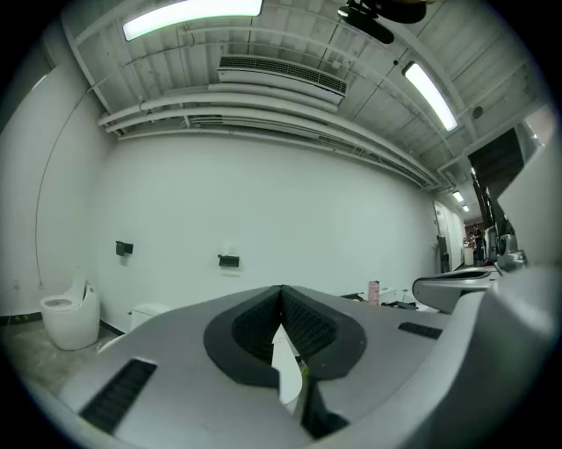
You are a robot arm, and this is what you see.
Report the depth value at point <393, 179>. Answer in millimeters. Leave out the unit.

2009

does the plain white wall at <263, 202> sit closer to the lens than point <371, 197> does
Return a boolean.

true

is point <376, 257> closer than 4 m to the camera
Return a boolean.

true

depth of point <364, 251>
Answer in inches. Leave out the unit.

56.3

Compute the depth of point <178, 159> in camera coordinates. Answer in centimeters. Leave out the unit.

124.2

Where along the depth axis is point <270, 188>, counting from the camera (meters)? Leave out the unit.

1.373

